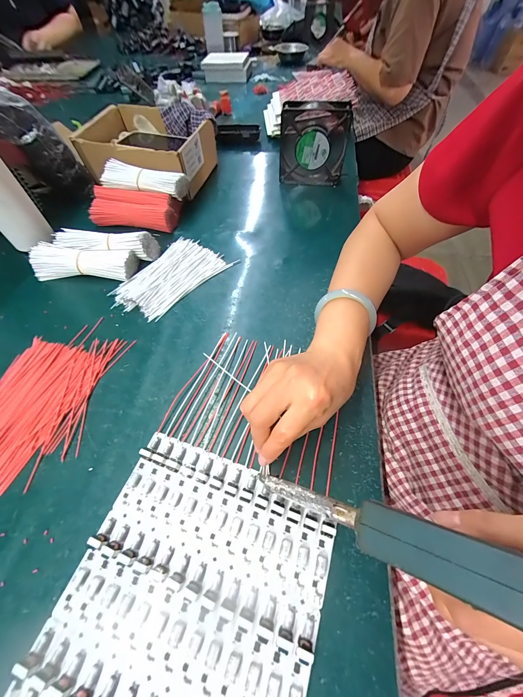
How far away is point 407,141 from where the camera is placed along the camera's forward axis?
91.3 centimetres

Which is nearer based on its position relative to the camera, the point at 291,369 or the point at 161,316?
the point at 291,369

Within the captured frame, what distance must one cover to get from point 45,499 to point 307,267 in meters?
0.416

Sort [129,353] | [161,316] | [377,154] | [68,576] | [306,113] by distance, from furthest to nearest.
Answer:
[377,154], [306,113], [161,316], [129,353], [68,576]

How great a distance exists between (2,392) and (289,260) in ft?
1.347

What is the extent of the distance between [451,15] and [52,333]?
46.63 inches

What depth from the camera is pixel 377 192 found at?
1105mm

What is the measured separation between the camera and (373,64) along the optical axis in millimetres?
820

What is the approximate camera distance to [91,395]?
1.016 ft

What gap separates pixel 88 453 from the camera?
273mm

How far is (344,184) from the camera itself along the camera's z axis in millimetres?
532

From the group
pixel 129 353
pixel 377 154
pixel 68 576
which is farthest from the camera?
pixel 377 154

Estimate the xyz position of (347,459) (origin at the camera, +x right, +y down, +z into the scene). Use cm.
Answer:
(8.5, 10.9, 26.4)

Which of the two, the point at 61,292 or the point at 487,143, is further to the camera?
the point at 61,292

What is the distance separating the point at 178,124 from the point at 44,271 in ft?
1.376

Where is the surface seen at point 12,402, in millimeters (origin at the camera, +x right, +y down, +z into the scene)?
(-279, 61, 299)

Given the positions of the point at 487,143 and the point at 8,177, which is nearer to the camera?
the point at 487,143

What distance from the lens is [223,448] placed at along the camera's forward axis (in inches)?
10.65

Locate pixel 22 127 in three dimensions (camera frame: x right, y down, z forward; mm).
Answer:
(-400, -371, 447)

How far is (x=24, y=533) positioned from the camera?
0.773ft

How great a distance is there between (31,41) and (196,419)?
260.7 cm

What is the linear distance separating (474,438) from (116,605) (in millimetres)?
336

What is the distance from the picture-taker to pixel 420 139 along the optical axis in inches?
36.05
